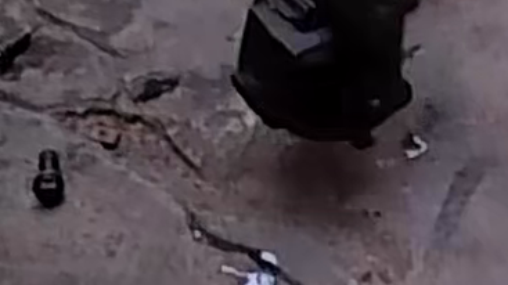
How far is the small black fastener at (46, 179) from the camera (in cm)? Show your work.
Opposite edges: (47, 149), (49, 210)
Actual span ≈ 3.0 cm
Span in pixels = sqrt((49 - 47)^2 + (210 - 149)^2) = 61 px
Focal length ≈ 1030 px
Depth = focal length * actual span / span in pixels = 1030 * 3.0 / 61 = 50.7 cm
